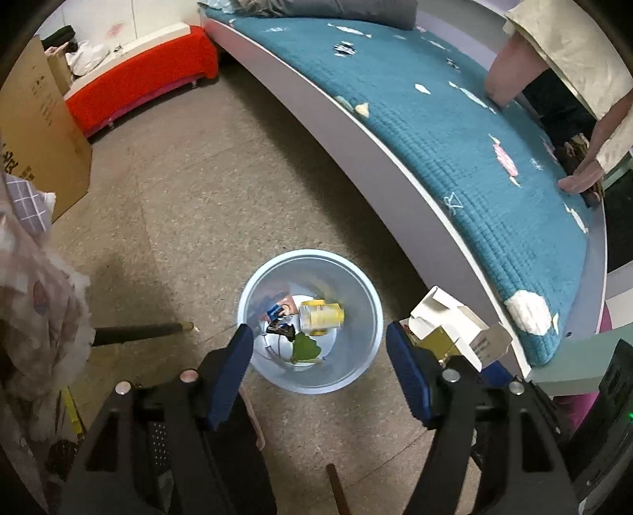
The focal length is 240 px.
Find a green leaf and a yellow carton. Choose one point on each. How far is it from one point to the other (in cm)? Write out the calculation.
Green leaf: at (304, 348), depth ≈ 60.4 cm
Yellow carton: at (320, 315), depth ≈ 55.1 cm
Offset across the image ≈ 10.8 cm
Depth offset = 60.4 − 55.1 = 5.3 cm
Total distance = √(offset across the image² + depth offset²) = √(10.8² + 5.3²) = 12.0 cm
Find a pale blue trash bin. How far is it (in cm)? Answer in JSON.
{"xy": [368, 317], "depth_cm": 43.9}
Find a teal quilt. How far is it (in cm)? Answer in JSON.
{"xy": [455, 118], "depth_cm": 40.4}
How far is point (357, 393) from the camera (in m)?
0.60
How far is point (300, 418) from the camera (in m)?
0.56
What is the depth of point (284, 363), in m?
0.59
